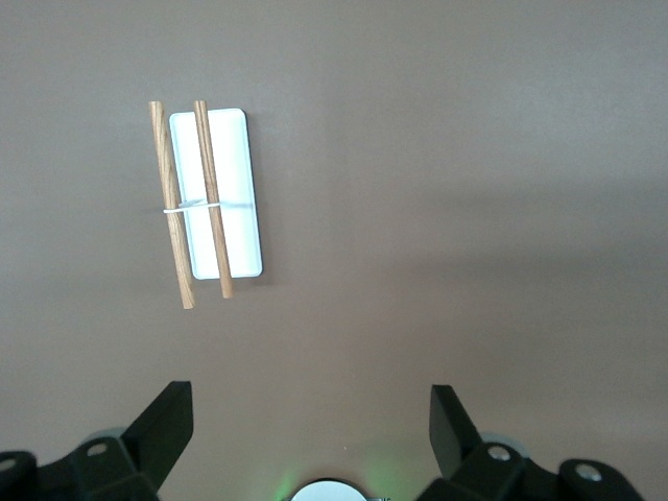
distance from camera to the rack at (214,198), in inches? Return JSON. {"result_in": 19.1}
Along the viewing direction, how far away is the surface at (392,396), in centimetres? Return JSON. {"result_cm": 64.9}
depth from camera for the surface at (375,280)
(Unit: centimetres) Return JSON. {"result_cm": 60.5}
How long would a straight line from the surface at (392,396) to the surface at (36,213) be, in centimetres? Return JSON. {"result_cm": 61.6}
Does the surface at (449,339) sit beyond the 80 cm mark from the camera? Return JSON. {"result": false}
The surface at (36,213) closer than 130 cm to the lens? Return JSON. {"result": true}
